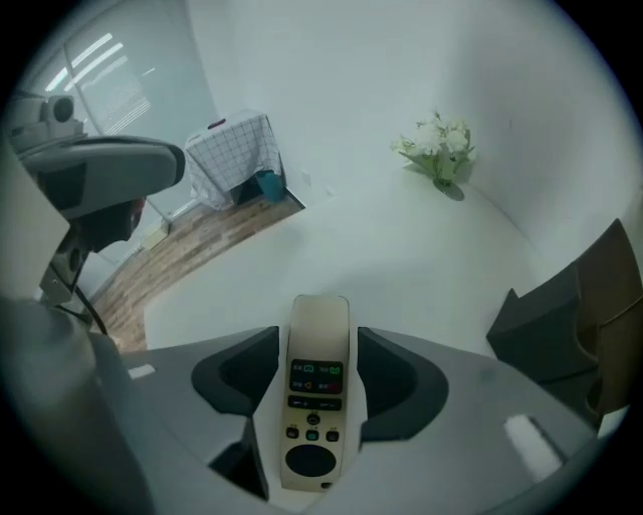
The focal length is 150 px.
<question>From where this photo was taken, how far away is the cream remote control near (316, 393)? Measure in millimeters. Answer in a sentence.</question>
<answer>It's roughly 75 mm from the lens.</answer>
<question>From where this photo was taken, how far away is the white table near (382, 242)? Measure in millimeters. Answer in a sentence.</question>
<answer>It's roughly 164 mm from the lens.</answer>
<question>From where this photo was taken, how far away is the spot at pixel (302, 186)? Measure in millimeters. Answer in a sentence.</question>
<answer>It's roughly 1019 mm from the lens.</answer>
<question>From where this photo was taken, how far away is the spot at pixel (277, 159)? Measure in millimeters. Answer in a sentence.</question>
<answer>It's roughly 1088 mm from the lens.</answer>
<question>From where this photo was taken, how far away is the spot at pixel (198, 183)? Measure in millimeters. Answer in a sentence.</question>
<answer>It's roughly 961 mm from the lens.</answer>
